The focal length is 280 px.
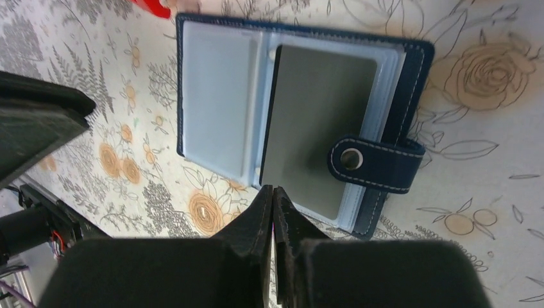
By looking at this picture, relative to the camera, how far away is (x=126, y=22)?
22.2cm

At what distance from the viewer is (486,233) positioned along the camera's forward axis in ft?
0.410

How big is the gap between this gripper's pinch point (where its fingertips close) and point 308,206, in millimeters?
27

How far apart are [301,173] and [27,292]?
3.225 ft

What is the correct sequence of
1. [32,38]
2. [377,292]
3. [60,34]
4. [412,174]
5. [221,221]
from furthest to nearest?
[32,38]
[60,34]
[221,221]
[412,174]
[377,292]

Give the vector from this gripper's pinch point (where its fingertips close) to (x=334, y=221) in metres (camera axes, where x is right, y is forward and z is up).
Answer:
(0.035, 0.009, -0.019)

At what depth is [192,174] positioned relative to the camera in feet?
0.754

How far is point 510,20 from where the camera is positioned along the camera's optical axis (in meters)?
0.102

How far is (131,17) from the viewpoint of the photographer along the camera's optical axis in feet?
0.713

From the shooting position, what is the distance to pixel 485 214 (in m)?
0.123

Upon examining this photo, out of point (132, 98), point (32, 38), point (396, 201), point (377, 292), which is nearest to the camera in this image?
point (377, 292)

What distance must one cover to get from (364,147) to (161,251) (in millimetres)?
103

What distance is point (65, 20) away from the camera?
0.899ft

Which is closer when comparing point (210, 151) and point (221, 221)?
point (210, 151)

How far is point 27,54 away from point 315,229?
0.440 meters

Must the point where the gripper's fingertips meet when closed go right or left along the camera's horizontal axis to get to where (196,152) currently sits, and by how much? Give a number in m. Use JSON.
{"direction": "left", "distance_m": 0.055}

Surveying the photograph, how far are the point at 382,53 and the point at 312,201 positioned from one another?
0.281 feet

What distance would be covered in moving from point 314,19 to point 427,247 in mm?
135

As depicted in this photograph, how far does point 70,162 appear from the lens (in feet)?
1.188

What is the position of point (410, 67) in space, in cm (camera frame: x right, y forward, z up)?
(5.8, 11.7, 3.8)

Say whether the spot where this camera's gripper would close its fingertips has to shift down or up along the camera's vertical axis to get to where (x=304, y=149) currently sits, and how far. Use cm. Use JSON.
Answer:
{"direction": "up", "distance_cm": 2.3}

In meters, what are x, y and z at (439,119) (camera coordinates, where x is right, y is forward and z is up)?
(0.073, 0.123, 0.017)

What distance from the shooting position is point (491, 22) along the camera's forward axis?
0.345ft

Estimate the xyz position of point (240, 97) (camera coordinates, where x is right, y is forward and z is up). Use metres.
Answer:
(-0.020, 0.167, 0.036)

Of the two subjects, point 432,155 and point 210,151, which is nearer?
point 432,155

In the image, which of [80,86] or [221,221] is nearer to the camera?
[221,221]
